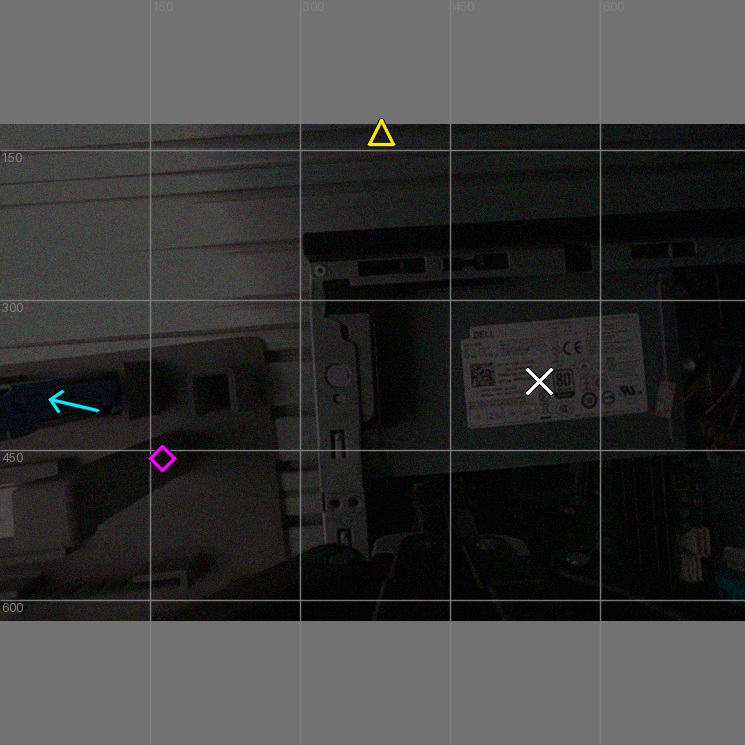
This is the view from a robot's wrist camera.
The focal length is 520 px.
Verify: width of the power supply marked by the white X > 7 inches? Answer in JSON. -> {"result": false}
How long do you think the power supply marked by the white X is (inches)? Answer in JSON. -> {"result_in": 4.8}
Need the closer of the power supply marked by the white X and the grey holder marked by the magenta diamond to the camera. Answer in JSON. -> {"result": "power supply"}
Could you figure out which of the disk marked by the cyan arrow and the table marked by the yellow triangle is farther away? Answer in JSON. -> {"result": "table"}
